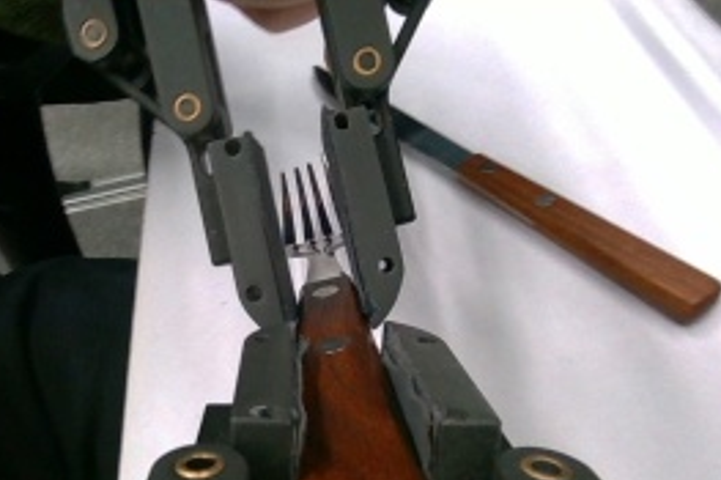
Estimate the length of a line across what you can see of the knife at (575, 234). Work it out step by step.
Physical span: about 12.5 cm
Edges: (408, 143), (709, 307)
Apparent span = sqrt((709 - 408)^2 + (307 - 143)^2) = 343 px
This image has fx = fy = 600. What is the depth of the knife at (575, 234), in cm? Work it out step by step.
Distance from the camera = focal length * physical span / apparent span = 600 * 12.5 / 343 = 21.9 cm
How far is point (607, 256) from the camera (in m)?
0.193
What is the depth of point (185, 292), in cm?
23.8
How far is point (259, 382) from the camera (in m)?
0.083
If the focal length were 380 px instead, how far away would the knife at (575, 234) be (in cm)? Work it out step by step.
Distance from the camera = focal length * physical span / apparent span = 380 * 12.5 / 343 = 13.8 cm
